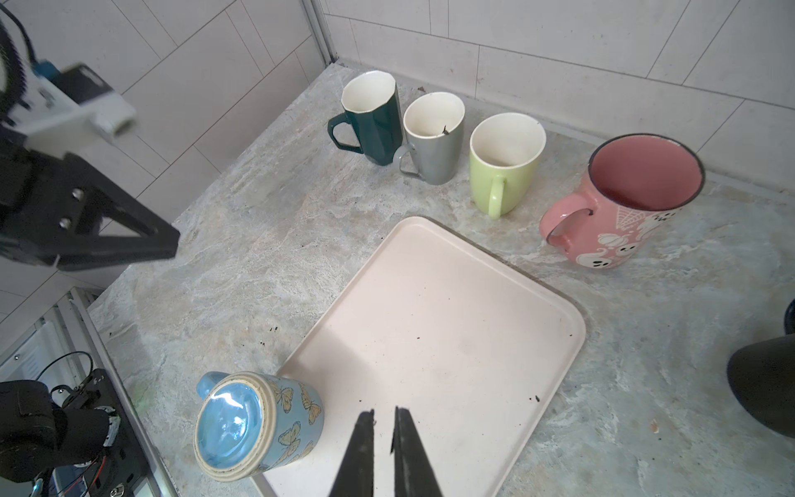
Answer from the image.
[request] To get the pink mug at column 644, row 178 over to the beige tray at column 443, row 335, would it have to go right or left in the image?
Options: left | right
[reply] left
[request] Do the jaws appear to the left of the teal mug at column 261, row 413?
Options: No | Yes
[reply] No
